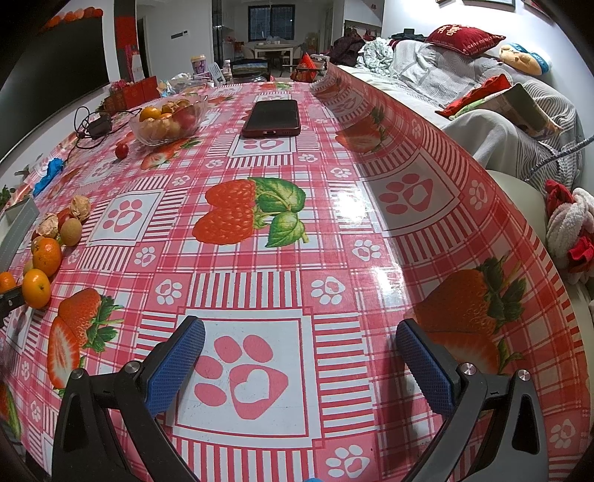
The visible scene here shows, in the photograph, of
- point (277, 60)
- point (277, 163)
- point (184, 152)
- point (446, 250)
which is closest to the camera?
point (446, 250)

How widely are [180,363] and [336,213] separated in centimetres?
13.9

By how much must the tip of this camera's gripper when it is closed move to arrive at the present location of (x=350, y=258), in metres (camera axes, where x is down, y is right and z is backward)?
(-0.033, 0.031, -0.011)

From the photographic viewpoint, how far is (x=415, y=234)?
0.142 m

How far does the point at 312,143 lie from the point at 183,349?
0.789ft

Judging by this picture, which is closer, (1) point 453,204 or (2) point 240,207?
(1) point 453,204

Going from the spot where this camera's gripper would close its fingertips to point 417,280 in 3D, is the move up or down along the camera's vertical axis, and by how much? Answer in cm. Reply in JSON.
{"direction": "up", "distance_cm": 2.0}

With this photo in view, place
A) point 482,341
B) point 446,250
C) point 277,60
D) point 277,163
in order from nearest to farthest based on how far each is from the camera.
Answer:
point 482,341, point 446,250, point 277,163, point 277,60

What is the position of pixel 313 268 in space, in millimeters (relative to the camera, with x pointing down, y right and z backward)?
(9, 8, -135)

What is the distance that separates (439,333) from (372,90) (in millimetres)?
280

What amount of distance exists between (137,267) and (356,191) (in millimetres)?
180

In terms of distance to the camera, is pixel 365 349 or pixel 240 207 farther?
pixel 240 207

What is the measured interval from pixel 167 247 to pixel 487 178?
0.703 ft

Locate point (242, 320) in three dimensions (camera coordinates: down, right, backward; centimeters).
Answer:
(3.5, -3.0, -11.4)

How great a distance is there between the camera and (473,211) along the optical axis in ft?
0.355

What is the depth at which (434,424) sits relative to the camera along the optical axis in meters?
0.074

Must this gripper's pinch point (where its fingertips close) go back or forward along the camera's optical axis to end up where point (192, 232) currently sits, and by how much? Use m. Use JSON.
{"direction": "forward", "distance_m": 0.023}

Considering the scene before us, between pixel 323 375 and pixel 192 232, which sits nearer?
pixel 323 375

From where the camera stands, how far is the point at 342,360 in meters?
0.102

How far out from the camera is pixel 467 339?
88 millimetres

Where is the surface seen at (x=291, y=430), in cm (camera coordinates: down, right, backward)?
(7.9, -0.3, -7.9)

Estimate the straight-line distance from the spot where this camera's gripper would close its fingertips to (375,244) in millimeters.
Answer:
68

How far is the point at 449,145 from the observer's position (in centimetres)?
12.4

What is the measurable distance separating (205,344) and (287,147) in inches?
8.40

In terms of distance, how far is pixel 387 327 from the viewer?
11.2 cm

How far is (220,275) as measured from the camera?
131 mm

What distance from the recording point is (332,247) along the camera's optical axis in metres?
0.146
